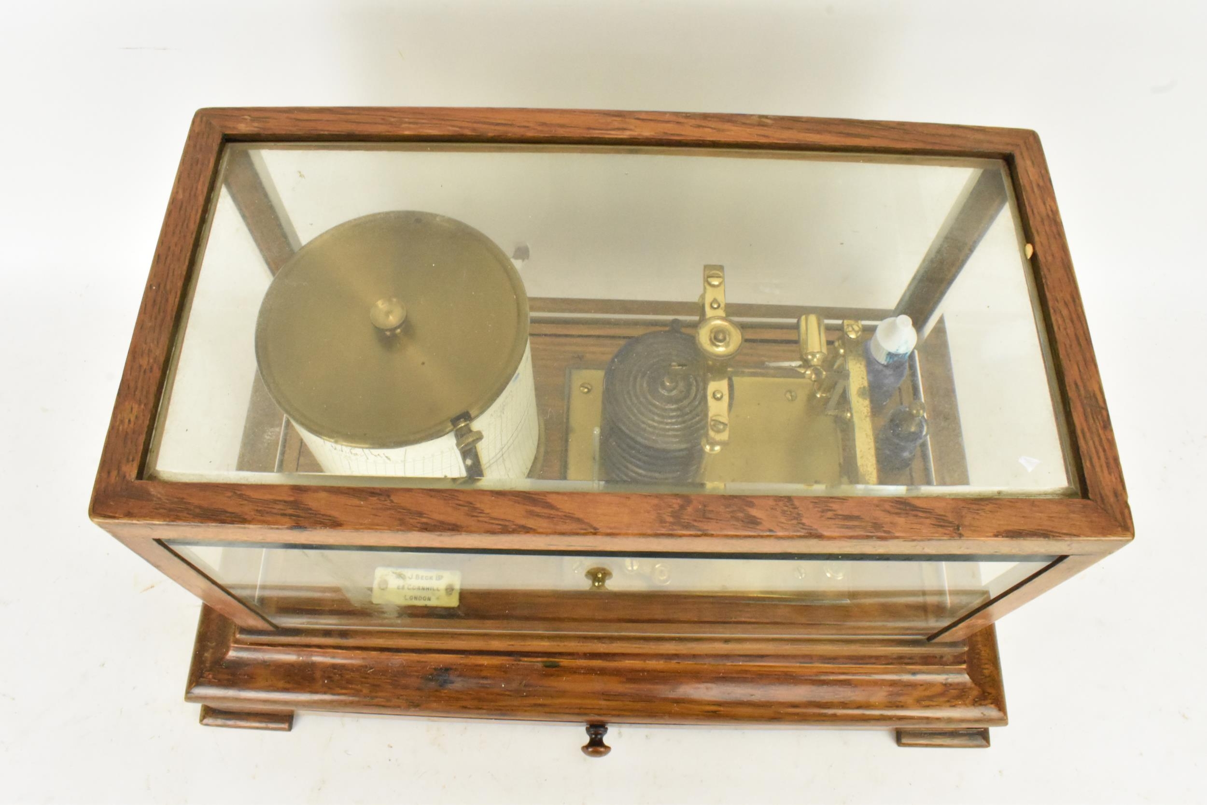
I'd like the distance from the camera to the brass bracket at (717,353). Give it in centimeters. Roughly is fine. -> Approximately 47 cm.
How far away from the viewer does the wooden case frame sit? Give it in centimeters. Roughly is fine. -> 42 cm or so.
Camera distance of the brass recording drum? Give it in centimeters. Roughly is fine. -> Its depth is about 44 cm.
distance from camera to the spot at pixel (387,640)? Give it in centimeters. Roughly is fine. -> That's 54 cm.
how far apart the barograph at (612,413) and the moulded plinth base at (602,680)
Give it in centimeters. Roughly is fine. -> approx 13 cm
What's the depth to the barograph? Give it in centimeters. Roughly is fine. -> About 47 cm from the camera.
